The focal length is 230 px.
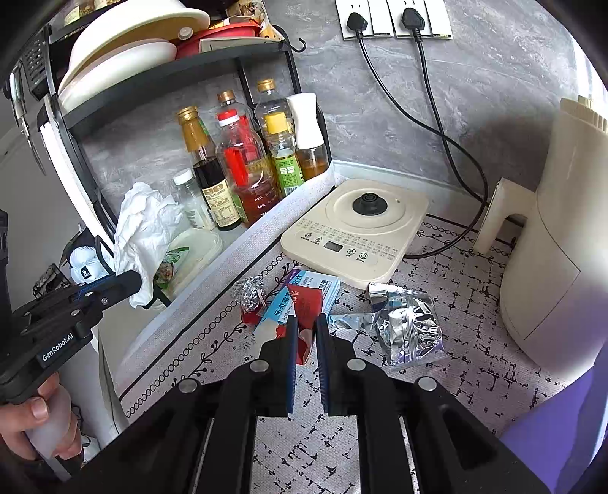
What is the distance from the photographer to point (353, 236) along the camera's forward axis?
318mm

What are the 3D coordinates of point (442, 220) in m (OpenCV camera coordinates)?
(0.236, -0.068, 0.345)

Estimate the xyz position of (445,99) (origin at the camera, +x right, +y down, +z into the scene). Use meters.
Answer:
(0.209, -0.237, 0.234)

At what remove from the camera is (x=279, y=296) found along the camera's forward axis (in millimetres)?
277

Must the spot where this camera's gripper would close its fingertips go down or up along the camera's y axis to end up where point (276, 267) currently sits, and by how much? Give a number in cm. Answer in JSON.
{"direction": "up", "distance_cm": 2.7}

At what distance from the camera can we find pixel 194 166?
14.04 inches

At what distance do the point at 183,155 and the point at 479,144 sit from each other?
0.55 meters

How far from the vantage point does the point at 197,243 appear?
409 millimetres

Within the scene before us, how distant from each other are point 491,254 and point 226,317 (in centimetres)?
40.1

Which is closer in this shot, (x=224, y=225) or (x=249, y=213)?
(x=249, y=213)

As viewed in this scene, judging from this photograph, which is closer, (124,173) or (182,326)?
(182,326)

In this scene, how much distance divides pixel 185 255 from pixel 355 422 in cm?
36.2

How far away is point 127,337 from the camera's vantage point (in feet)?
0.97

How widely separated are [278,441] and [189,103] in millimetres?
579

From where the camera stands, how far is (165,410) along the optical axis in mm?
51

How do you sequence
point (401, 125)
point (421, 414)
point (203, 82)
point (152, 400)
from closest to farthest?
point (421, 414) → point (152, 400) → point (401, 125) → point (203, 82)

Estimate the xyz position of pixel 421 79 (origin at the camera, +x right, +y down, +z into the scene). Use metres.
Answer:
(0.174, -0.269, 0.234)

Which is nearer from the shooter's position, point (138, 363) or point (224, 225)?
point (138, 363)

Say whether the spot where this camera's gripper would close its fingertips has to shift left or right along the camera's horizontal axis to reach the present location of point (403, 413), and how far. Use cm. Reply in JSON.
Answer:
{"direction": "right", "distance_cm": 3.3}

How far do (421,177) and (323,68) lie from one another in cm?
26.8

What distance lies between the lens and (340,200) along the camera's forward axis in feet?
1.28

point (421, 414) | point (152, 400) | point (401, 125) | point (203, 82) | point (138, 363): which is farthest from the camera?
point (203, 82)

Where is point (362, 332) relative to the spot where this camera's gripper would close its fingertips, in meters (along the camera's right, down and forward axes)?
(0.064, 0.043, 0.118)

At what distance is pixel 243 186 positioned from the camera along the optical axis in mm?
360

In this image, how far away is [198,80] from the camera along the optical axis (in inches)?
13.45

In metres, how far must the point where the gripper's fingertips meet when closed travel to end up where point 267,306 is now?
0.16

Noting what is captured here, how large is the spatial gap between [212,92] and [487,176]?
55.9cm
